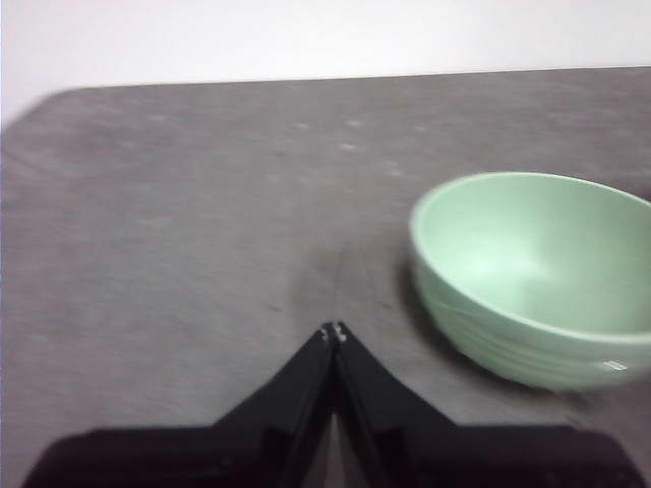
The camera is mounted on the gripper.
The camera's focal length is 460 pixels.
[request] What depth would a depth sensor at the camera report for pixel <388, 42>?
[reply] about 29.5in
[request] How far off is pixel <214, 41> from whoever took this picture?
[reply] about 28.3in
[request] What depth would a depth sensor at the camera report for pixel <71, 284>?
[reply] about 13.0in
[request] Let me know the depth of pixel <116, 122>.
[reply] about 23.3in
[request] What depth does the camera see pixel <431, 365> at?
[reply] about 10.7in
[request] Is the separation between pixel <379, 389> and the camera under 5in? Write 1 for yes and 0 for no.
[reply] 1
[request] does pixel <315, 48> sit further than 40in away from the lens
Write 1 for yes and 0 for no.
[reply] 0
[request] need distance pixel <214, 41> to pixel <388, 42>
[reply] about 10.8in
